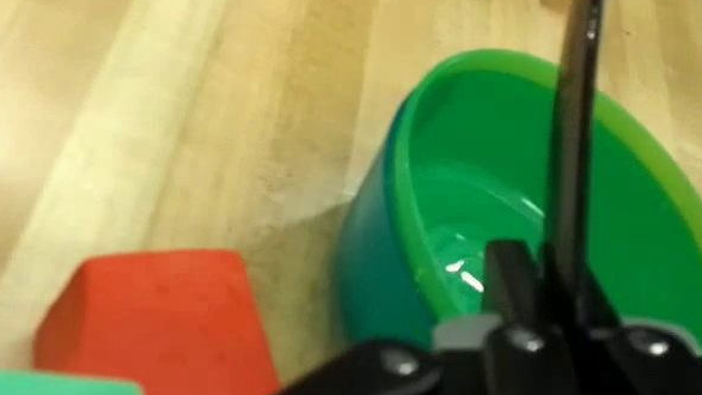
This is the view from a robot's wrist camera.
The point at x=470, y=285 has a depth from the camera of 10.6 inches.
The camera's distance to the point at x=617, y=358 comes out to 4.8 inches.
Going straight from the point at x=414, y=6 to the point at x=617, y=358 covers 10.0 inches.
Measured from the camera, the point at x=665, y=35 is 18.0 inches away.
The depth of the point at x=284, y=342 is 9.5 inches.
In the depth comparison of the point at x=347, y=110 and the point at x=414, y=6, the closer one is the point at x=347, y=110.
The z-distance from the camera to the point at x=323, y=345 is 9.7 inches.
